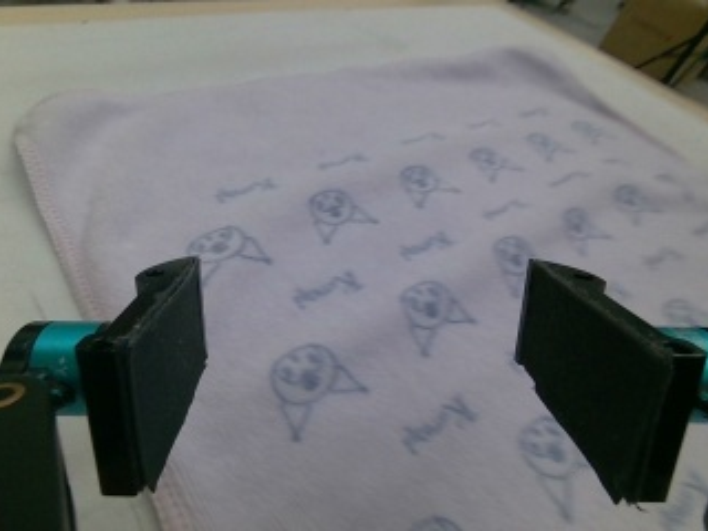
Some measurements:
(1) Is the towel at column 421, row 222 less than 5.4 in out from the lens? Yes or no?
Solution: no
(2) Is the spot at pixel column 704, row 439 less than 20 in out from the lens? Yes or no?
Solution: yes
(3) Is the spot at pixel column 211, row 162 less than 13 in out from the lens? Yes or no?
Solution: yes
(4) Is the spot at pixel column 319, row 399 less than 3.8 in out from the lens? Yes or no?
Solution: no
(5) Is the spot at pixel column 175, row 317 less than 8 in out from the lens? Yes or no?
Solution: yes
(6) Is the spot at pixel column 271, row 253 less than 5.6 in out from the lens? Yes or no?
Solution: no
